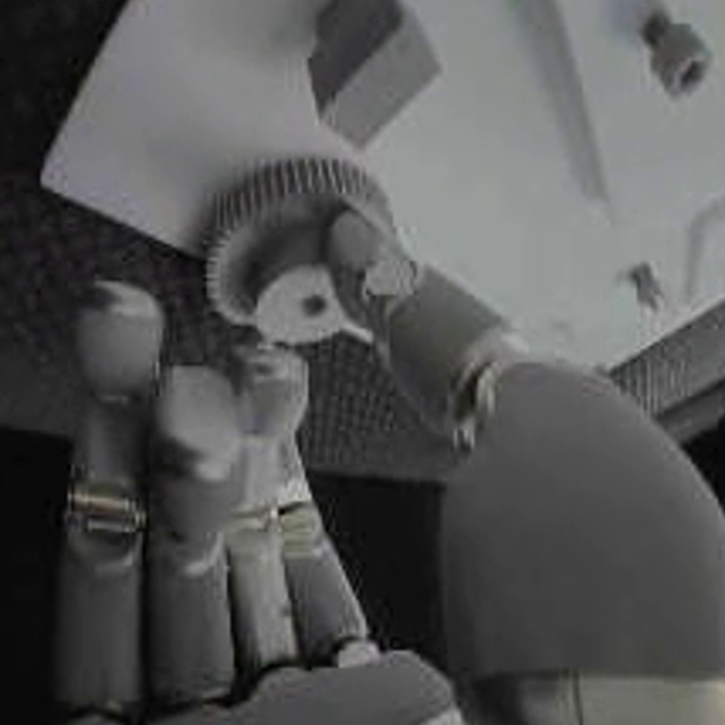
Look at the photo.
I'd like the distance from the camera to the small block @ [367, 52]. 73 mm.
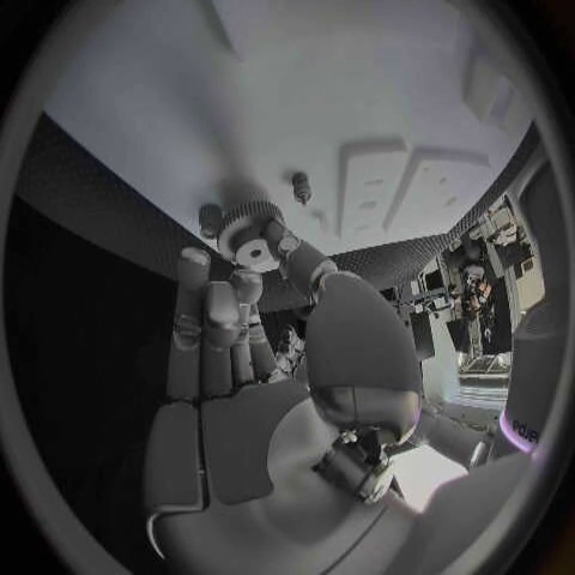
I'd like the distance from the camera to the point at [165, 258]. 204 mm.
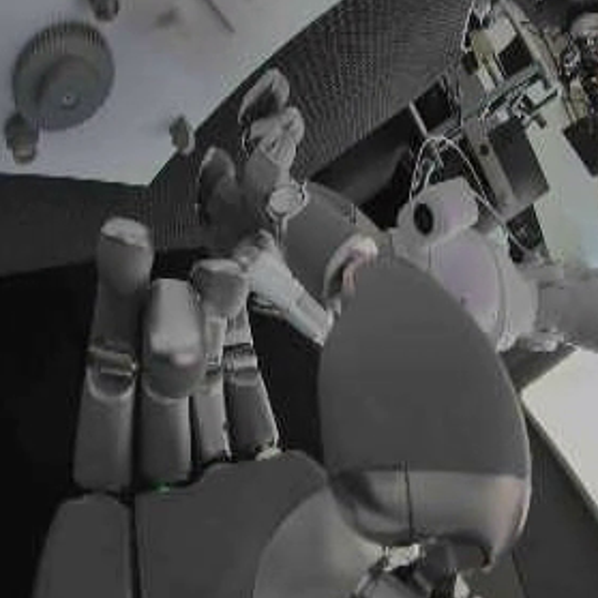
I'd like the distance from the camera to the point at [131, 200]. 291 mm.
